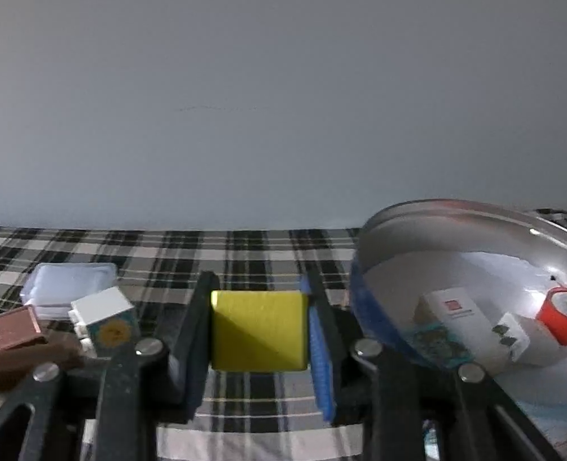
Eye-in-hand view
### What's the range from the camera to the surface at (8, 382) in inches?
About 5.9 inches.

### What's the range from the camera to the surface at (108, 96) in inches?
About 12.1 inches.

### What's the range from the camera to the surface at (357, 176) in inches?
About 15.2 inches.

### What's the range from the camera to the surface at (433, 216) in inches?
About 12.8 inches.

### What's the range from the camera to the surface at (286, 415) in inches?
About 7.3 inches.

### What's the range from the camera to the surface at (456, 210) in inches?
About 12.8 inches.

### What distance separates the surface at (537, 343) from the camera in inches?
7.7 inches.

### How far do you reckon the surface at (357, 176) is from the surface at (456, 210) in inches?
Somewhere around 4.7 inches.

